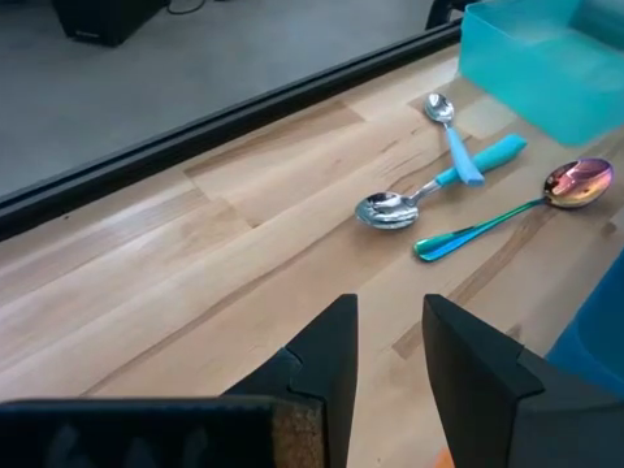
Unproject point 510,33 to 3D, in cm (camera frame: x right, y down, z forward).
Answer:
(24.5, -24.8, 49.7)

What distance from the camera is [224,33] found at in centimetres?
230.9

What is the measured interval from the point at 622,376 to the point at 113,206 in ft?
1.219

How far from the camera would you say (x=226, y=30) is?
2.331 metres

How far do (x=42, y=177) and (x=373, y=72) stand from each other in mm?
1524

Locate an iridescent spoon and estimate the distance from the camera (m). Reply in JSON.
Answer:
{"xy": [577, 185], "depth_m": 0.327}

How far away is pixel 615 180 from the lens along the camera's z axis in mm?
360

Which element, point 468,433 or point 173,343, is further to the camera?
point 173,343

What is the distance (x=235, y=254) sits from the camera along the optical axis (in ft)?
0.999

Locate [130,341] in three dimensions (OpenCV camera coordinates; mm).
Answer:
(-108, 65, 263)

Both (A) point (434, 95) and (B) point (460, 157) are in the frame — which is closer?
(B) point (460, 157)

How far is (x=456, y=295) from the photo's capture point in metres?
0.281

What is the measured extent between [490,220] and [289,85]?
8.99 inches

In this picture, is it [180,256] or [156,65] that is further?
[156,65]

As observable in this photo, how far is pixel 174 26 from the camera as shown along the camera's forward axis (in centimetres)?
234.1

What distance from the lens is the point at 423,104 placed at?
0.427 metres

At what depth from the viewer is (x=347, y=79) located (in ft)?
1.434

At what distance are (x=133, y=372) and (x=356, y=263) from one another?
15.4 centimetres
